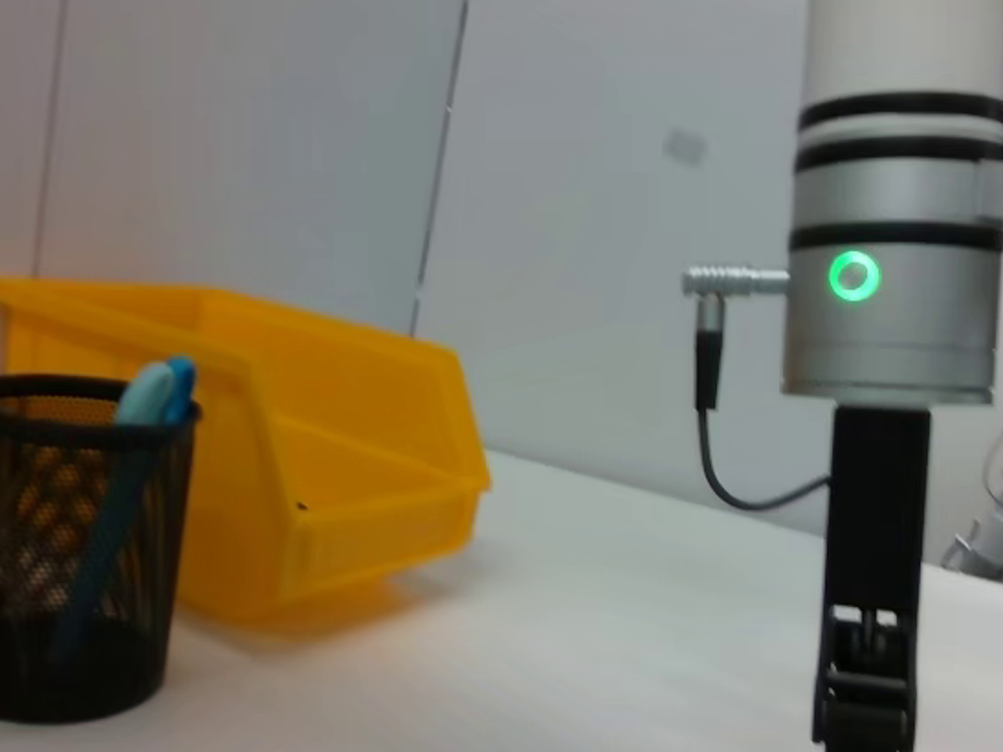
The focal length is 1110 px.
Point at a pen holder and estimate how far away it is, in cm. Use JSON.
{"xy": [63, 560], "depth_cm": 37.3}
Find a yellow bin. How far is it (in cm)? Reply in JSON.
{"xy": [321, 468], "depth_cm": 59.6}
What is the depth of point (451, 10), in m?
0.88
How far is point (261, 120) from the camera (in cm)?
70.1
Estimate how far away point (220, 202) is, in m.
0.68
